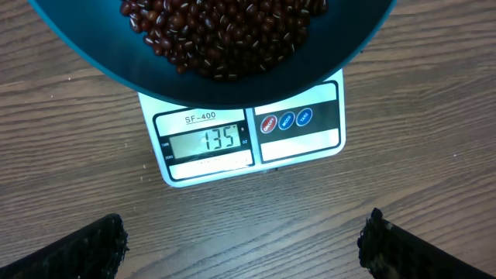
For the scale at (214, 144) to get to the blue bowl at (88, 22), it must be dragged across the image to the left.
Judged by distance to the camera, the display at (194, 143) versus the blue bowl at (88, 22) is farther.
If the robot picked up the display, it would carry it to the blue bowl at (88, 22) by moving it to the left in the frame.
